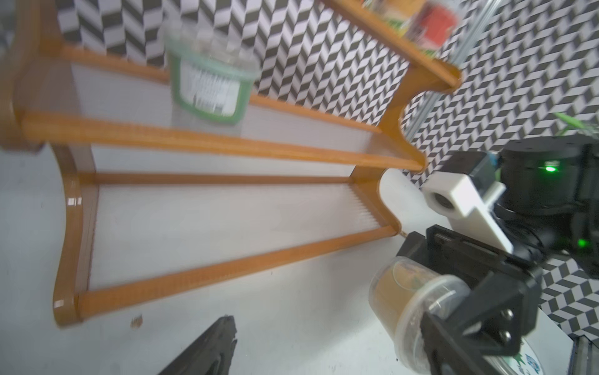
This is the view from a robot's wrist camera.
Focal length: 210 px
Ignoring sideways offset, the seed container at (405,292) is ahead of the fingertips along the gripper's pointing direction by 5.3 cm.
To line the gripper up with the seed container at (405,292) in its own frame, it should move 7.1 cm right and 4.8 cm down.
